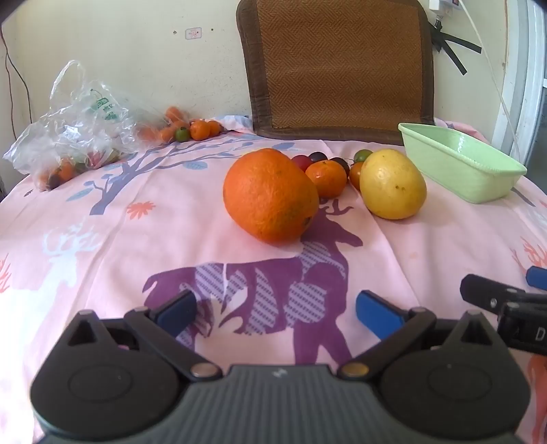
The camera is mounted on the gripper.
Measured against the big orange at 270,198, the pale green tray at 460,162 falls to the right in the image.
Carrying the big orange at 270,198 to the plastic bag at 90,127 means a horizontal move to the left in the frame.
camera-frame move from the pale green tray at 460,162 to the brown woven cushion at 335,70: 9.6 centimetres left, 23.5 centimetres up and 18.2 centimetres forward
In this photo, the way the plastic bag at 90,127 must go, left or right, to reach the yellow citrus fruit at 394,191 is right.
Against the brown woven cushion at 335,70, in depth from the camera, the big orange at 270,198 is closer.
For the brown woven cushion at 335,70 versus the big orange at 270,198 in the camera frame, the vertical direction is up.
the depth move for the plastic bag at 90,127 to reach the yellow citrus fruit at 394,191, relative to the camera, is closer
